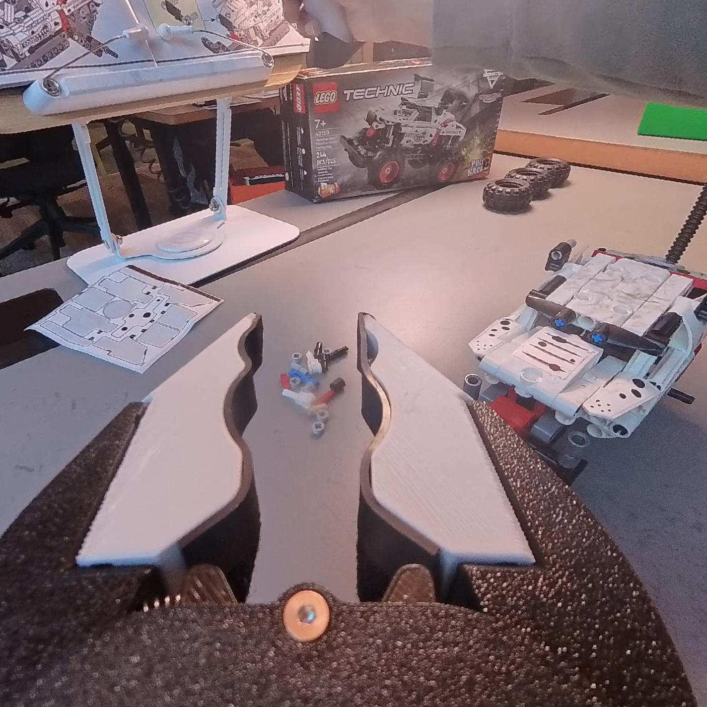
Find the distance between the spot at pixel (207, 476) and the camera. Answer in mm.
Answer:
Around 73 millimeters.
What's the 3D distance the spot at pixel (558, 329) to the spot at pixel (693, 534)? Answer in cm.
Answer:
roughly 11.2 centimeters
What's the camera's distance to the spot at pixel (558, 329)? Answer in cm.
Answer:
19.1 centimeters or so.
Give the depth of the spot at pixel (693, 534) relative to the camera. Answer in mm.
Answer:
I'd say 196 millimeters.
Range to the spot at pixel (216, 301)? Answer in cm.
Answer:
Roughly 34.9 centimeters.
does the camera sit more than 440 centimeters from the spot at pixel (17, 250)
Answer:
No
